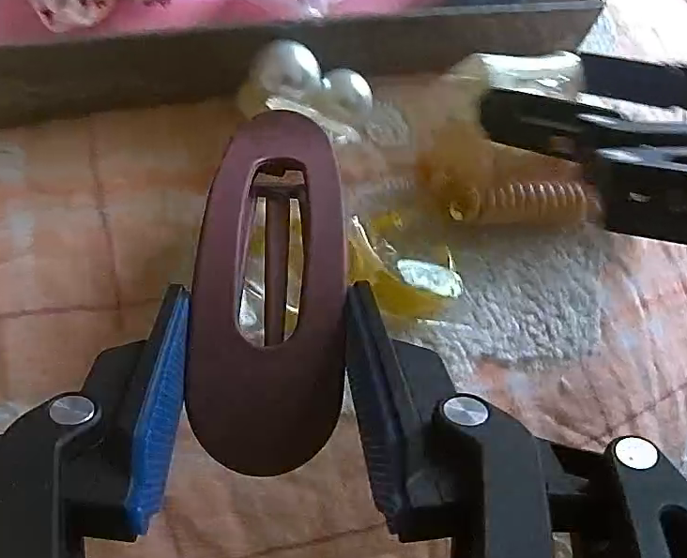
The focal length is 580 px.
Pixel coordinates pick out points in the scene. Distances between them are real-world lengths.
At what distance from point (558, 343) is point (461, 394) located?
133 millimetres

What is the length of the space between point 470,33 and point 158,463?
210 millimetres

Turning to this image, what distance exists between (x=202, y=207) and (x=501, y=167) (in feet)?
0.349

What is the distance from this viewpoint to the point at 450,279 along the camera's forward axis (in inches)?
8.08

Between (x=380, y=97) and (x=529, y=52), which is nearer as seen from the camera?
(x=380, y=97)

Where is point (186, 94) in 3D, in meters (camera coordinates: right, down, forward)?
(-0.056, -0.066, 0.195)

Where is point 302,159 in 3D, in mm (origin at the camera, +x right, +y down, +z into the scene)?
(-10, -29, 139)

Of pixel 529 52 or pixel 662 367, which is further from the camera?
pixel 529 52

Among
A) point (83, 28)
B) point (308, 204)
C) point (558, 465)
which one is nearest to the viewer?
point (558, 465)

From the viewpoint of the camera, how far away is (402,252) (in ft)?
0.669

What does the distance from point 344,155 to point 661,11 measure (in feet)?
0.990

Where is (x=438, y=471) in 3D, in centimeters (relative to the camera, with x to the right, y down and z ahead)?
(1.4, 2.7, 7.8)

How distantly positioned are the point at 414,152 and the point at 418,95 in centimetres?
3.0

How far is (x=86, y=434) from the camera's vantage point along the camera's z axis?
73 mm

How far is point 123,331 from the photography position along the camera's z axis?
16.3cm

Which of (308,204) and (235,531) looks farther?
(235,531)

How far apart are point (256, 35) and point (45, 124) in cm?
8.2

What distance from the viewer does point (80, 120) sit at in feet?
0.602

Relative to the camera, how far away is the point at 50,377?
0.150 meters

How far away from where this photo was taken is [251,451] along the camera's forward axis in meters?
0.108

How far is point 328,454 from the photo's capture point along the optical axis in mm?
168

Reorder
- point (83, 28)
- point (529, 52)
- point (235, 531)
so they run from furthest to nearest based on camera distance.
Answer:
1. point (529, 52)
2. point (83, 28)
3. point (235, 531)

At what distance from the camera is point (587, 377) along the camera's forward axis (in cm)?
20.6
